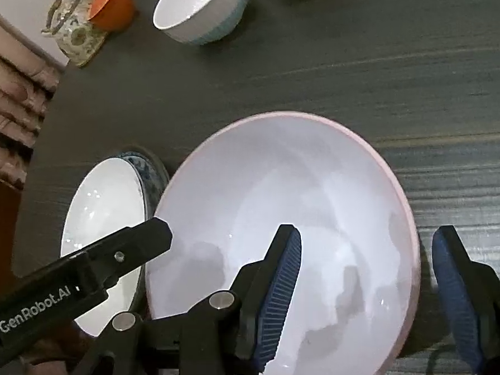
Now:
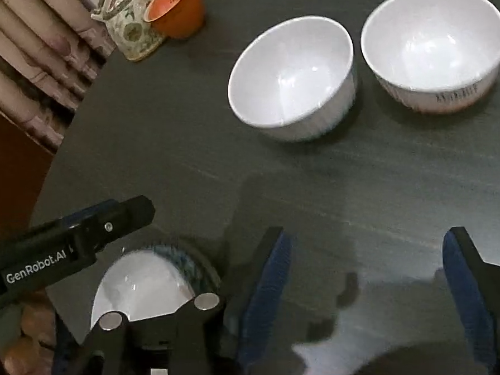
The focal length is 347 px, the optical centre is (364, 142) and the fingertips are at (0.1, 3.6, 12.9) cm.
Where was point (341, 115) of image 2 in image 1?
[238, 11]
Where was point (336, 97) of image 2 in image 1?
out of view
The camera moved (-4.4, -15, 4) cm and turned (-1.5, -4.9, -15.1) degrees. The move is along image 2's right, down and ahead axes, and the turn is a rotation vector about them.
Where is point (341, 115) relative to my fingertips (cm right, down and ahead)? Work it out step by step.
Match in image 1: (238, 11)
Lens distortion: too large to triangulate
Estimated depth ≈ 28.3 cm
Right of the camera = (x − centre x) × depth ÷ focal length = (341 − 364) × 28.3 ÷ 347 = -1.9 cm
Down from the camera = (y − centre y) × depth ÷ focal length = (115 − 142) × 28.3 ÷ 347 = -2.2 cm
Offset = (right, down, depth) − fingertips = (-1.9, -2.2, 28.3) − (0.1, 3.6, 12.9) = (-2.0, -5.8, 15.4) cm
Between the fingers? no
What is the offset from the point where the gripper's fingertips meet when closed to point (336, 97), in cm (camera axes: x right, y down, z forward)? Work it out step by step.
Match in image 1: out of view, so can't triangulate
Estimated depth ≈ 25.9 cm
Right of the camera = (x − centre x) × depth ÷ focal length = (336 − 364) × 25.9 ÷ 347 = -2.1 cm
Down from the camera = (y − centre y) × depth ÷ focal length = (97 − 142) × 25.9 ÷ 347 = -3.4 cm
Offset = (right, down, depth) − fingertips = (-2.1, -3.4, 25.9) − (0.1, 3.6, 12.9) = (-2.2, -7.0, 13.0) cm
Between the fingers? no
